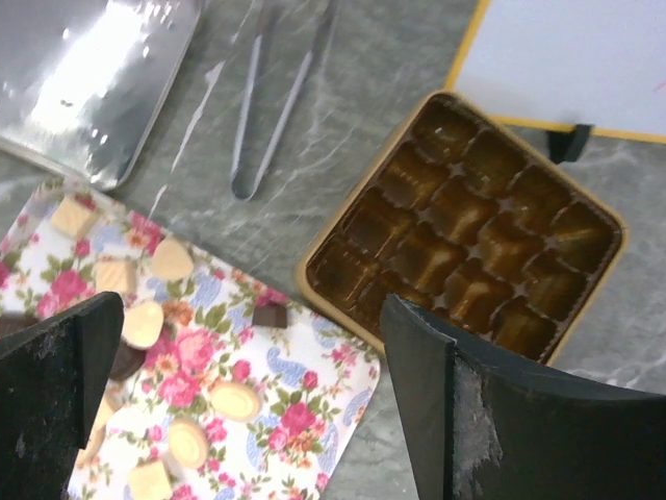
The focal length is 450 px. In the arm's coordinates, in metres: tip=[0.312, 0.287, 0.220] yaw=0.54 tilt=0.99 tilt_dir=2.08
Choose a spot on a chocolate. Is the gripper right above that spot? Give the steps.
Chocolate: pixel (271, 313)
Spot straight below the gripper: (251, 304)
Offset right in the picture ≈ 0.015 m
Offset up in the picture ≈ -0.007 m
Picture right, in the arm's axes = (cos(yaw), sin(yaw)) = (cos(0.54), sin(0.54)) = (0.858, 0.514)
Picture up, in the arm's axes = (-sin(yaw), cos(yaw)) = (-0.514, 0.858)
Move = offset right × picture right + offset up × picture up = 0.015 × (0.858, 0.514) + (-0.007) × (-0.514, 0.858) = (0.016, 0.002) m
Goal = tip + move = (0.312, 0.287) + (0.016, 0.002) = (0.328, 0.289) m
Length of the move = √(0.016² + 0.002²) = 0.016 m
Lined up (within 0.02 m)? 0.016 < 0.02, so yes
